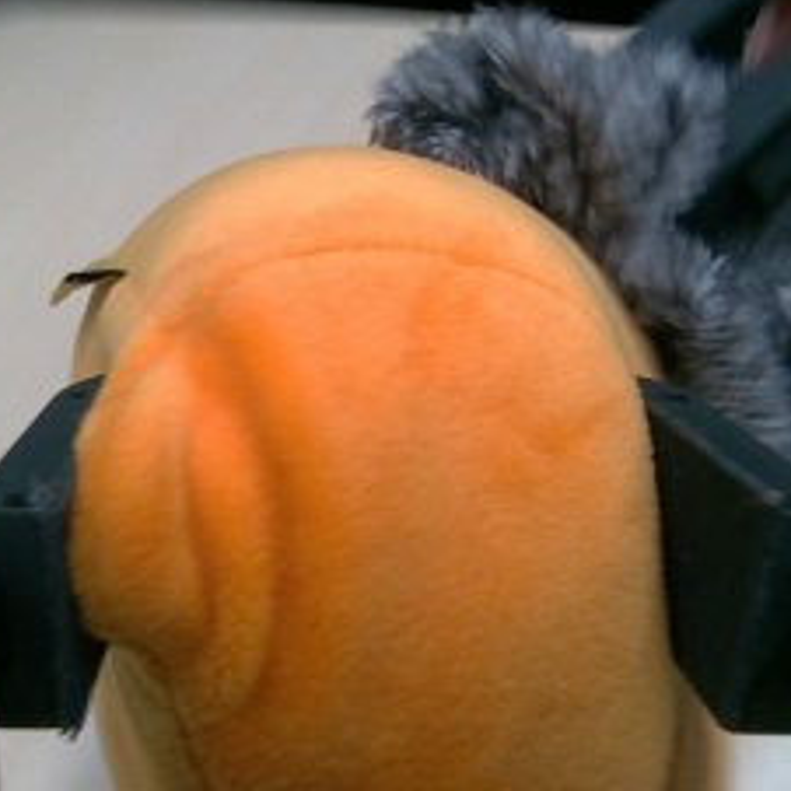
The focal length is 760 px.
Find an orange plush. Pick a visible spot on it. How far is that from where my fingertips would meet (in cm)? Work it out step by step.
Where the fingertips would meet: at (370, 415), depth ≈ 11.2 cm
Orange plush: at (383, 477), depth ≈ 7.2 cm
Ahead = object depth − fingertip depth = 7.2 − 11.2 = -4.0 cm
Right of the fingertips ≈ -0.3 cm
Down from the fingertips ≈ 0.4 cm
Distance = √(ahead² + right² + down²) = √((-4.0)² + (-0.3)² + 0.4²) = 4.0 cm
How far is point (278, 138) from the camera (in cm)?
36.3
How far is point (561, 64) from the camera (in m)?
0.12
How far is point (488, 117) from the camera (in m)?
0.12
